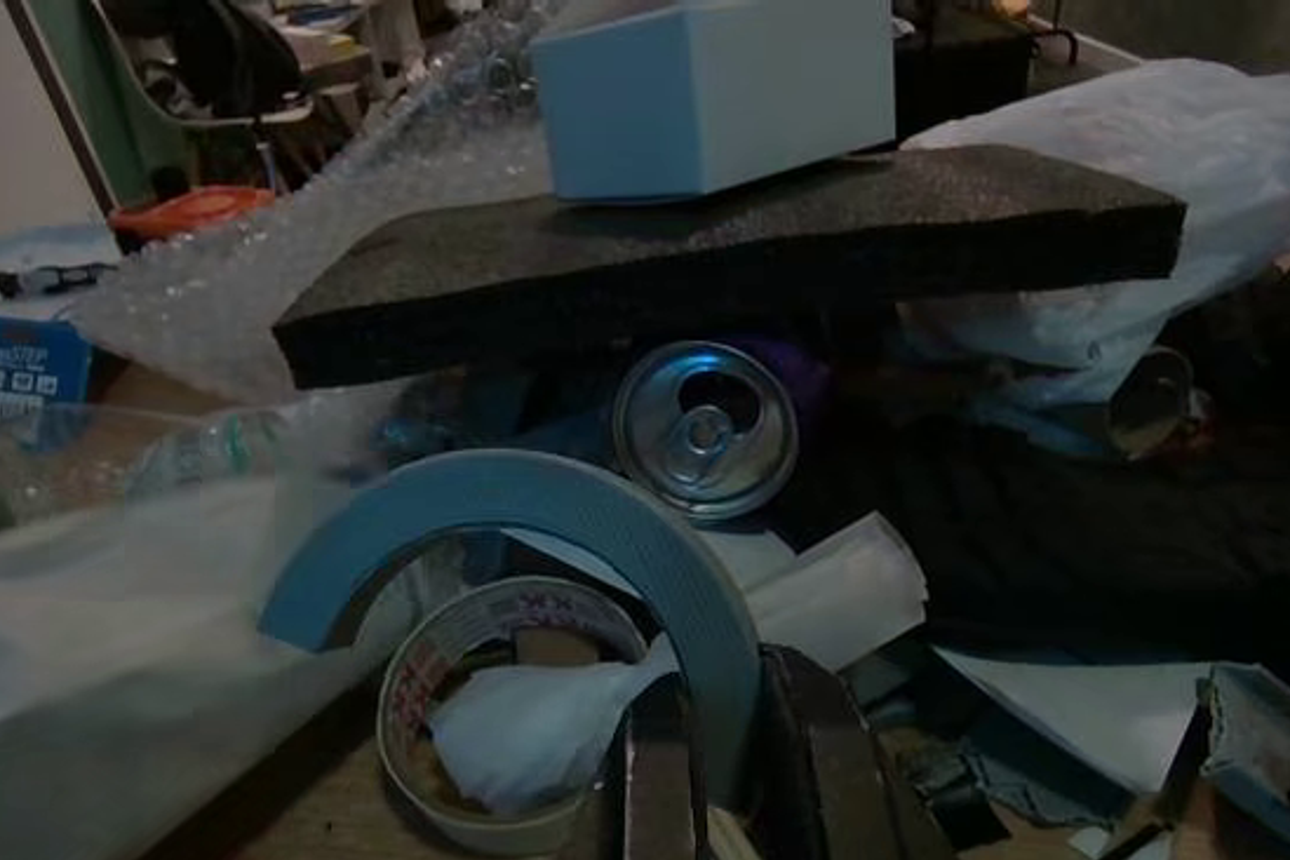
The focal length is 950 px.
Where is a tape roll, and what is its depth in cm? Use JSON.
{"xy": [478, 830], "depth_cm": 24.1}
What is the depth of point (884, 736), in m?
0.26
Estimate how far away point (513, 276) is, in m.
0.23
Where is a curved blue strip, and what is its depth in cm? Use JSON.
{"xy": [515, 489], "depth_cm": 10.4}
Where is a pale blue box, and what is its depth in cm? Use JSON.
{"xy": [710, 90], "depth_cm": 25.5}
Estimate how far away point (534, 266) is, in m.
0.23
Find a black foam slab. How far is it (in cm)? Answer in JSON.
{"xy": [722, 247], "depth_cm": 22.6}
